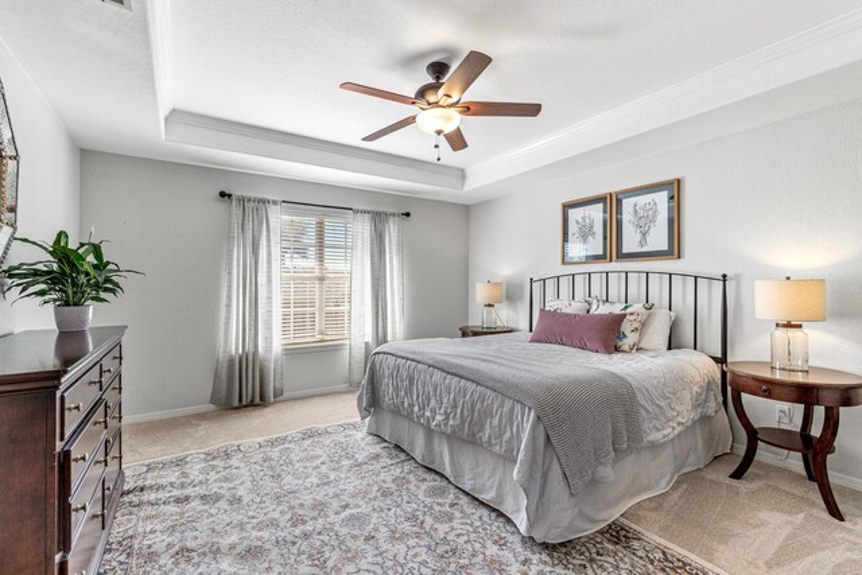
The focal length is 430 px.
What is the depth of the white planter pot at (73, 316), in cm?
207.4
